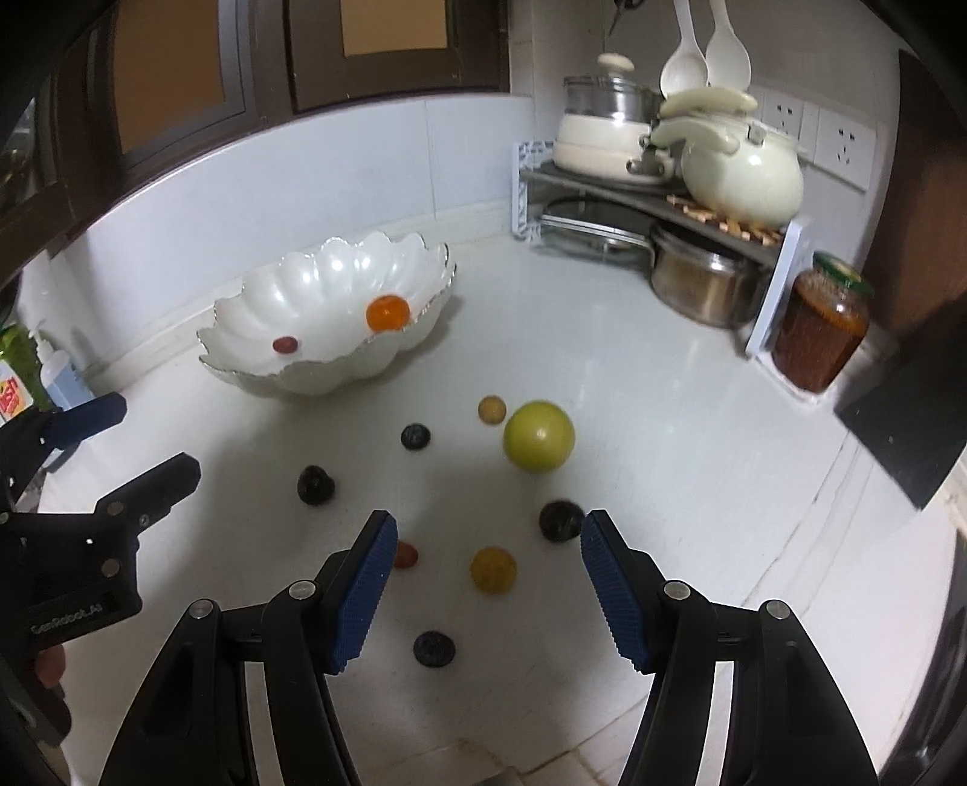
Is the yellow round fruit nearer to the camera than the white counter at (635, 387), or the other way round?
A) the yellow round fruit B) the white counter
=> A
What's the actual width across the yellow round fruit?
A) 0.9 cm B) 1.6 cm C) 2.7 cm D) 4.6 cm
=> C
